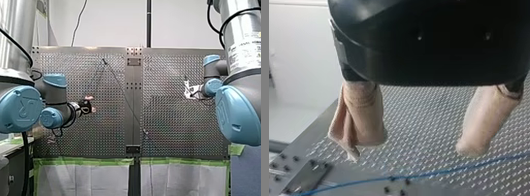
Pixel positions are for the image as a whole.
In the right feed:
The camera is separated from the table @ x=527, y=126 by 724 mm.
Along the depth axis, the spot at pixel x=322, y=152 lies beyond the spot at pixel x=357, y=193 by 108 mm.
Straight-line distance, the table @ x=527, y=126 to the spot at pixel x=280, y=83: 1759 mm.
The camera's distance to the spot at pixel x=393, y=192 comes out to 557 mm.
